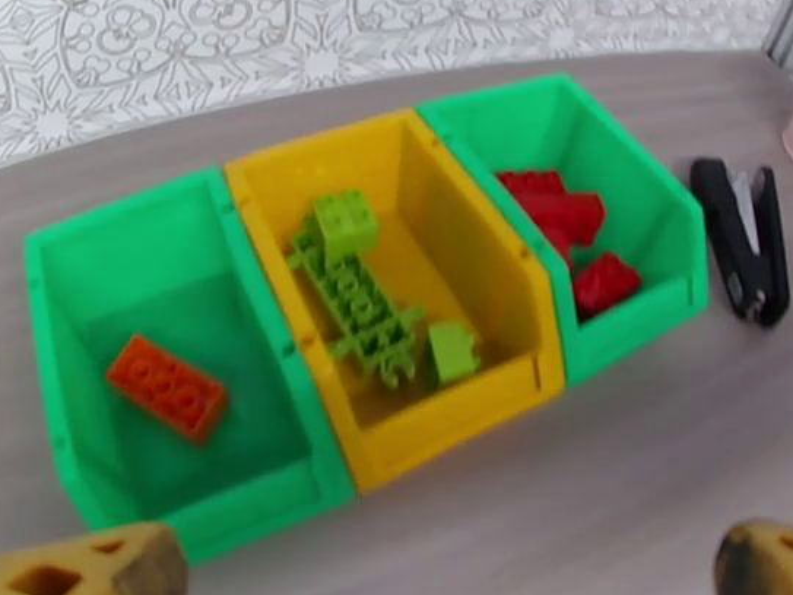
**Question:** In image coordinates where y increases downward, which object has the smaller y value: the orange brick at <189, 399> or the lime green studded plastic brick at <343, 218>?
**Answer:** the lime green studded plastic brick

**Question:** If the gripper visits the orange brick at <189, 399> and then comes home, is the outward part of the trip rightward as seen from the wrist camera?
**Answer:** no

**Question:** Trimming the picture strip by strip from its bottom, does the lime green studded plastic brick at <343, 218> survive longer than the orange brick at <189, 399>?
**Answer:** yes

